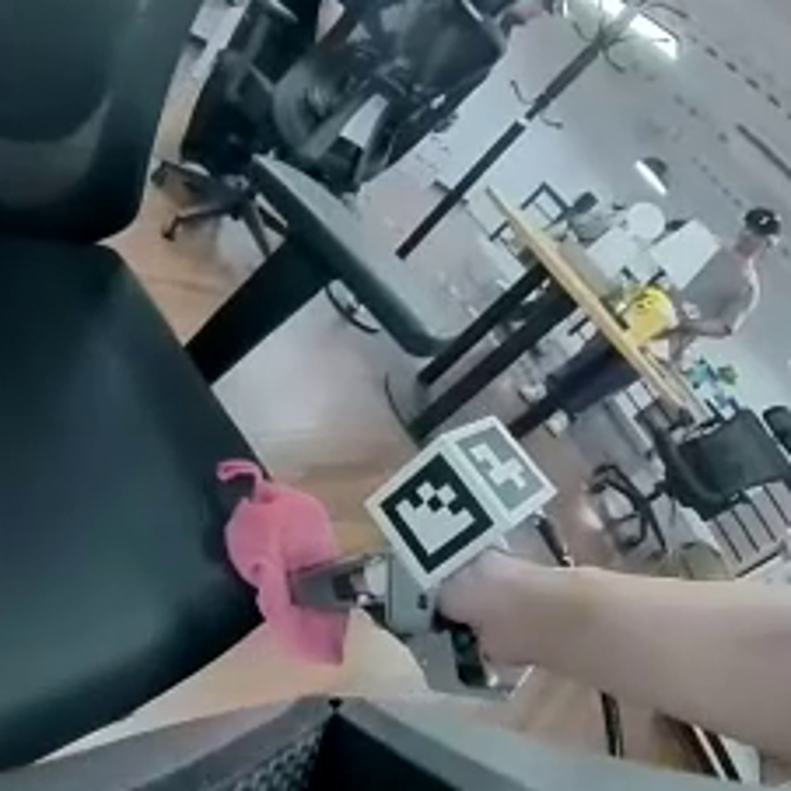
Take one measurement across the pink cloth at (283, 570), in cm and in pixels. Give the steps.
Actual size ≈ 13.7 cm
Opposite edges: (273, 479), (293, 653)
Apparent size = √((293 − 273)² + (653 − 479)²) = 175 px
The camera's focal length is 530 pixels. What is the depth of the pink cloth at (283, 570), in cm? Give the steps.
Depth = focal length × actual size ÷ apparent size = 530 × 13.7 ÷ 175 = 41.5 cm
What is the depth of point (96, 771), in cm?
7.5
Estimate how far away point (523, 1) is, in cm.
110.2
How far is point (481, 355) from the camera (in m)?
2.02
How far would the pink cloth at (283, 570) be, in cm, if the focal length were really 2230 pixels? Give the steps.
Depth = focal length × actual size ÷ apparent size = 2230 × 13.7 ÷ 175 = 174.6 cm
